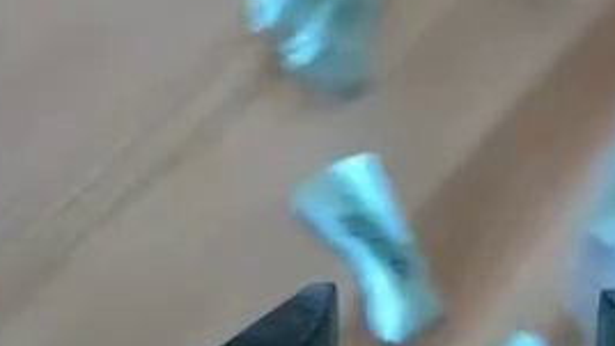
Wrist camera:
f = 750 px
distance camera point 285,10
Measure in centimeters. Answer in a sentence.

Relative to the camera, point 285,10 sits at a depth of 23 centimeters.

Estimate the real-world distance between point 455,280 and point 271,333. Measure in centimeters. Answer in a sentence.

The vector from point 455,280 to point 271,333 has a length of 17 centimeters.

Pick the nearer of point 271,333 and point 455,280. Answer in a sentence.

Comparing how far point 271,333 and point 455,280 are from the camera, the nearer is point 271,333.

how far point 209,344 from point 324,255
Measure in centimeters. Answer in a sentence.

In the real scene, point 209,344 and point 324,255 are separated by 4 centimeters, point to point.

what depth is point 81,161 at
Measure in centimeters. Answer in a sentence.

The estimated depth of point 81,161 from the camera is 22 centimeters.

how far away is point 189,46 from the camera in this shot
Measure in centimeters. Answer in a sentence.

By my estimate, point 189,46 is 23 centimeters from the camera.

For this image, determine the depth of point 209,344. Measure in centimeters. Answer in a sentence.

In this image, the depth of point 209,344 is roughly 22 centimeters.

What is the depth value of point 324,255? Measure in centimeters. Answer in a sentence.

In camera coordinates, point 324,255 has a depth of 24 centimeters.

